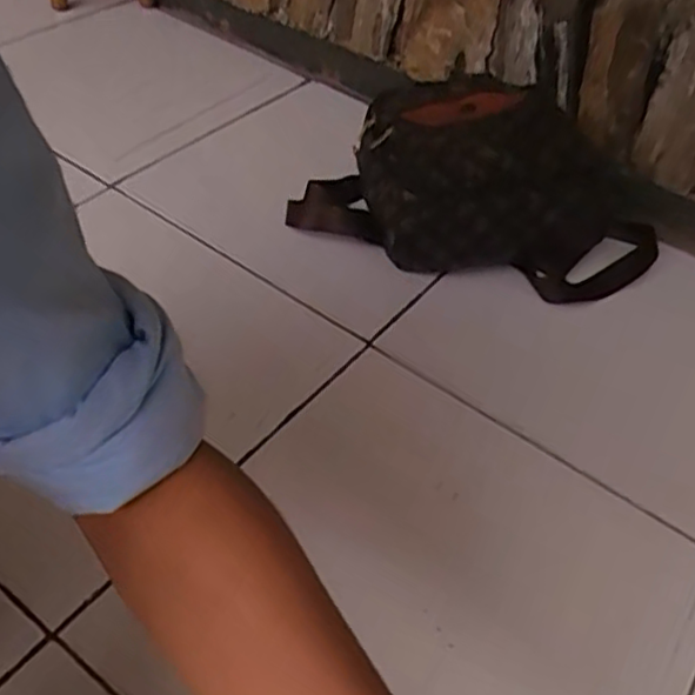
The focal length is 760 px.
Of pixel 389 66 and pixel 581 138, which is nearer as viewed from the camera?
pixel 581 138

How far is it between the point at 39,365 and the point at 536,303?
2.206 ft

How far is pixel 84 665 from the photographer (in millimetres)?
554

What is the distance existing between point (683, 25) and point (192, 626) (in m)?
0.804

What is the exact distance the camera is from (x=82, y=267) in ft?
0.862

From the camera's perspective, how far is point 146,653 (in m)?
0.565

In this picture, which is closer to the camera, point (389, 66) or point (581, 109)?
point (581, 109)

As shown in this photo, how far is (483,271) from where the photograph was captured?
842mm

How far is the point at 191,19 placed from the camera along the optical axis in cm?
116.8

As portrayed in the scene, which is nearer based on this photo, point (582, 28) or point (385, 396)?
point (385, 396)

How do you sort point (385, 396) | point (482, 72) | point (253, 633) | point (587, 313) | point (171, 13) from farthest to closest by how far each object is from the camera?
point (171, 13), point (482, 72), point (587, 313), point (385, 396), point (253, 633)

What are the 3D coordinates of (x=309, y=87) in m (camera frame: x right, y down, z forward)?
(-0.056, -0.384, 1.114)

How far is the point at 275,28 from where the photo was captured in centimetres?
110.8

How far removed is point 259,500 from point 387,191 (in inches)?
22.50

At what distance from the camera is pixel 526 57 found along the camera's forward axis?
91.5 cm

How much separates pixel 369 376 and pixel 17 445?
0.535 meters

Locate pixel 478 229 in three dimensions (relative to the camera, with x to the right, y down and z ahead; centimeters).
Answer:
(14.3, -12.9, 83.0)

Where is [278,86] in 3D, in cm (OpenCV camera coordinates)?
(-10.5, -39.6, 114.3)

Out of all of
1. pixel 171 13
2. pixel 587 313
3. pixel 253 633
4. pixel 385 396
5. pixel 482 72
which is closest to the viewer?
pixel 253 633

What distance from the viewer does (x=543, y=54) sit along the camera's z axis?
2.963 feet

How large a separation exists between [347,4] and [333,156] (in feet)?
0.672

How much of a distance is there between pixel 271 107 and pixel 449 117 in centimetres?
38.2

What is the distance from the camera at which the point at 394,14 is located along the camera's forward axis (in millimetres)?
991
